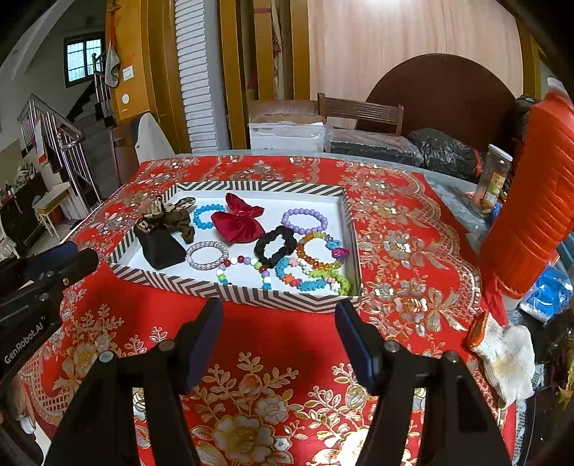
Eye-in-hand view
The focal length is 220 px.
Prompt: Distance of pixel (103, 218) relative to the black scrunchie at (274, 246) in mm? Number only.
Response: 432

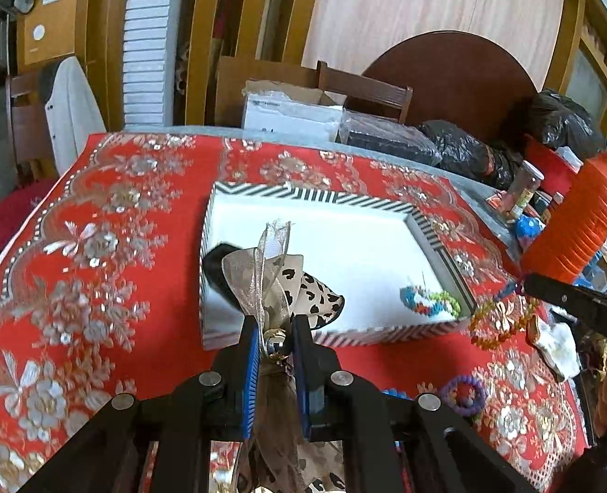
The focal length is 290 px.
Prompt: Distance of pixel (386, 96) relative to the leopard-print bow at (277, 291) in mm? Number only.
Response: 1051

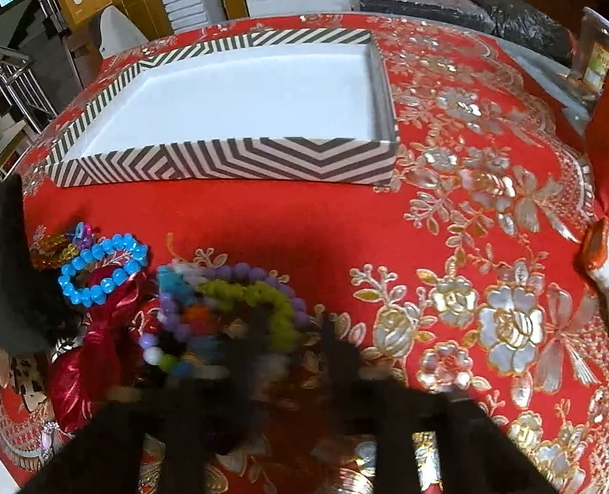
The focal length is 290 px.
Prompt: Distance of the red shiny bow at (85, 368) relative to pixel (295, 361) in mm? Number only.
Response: 107

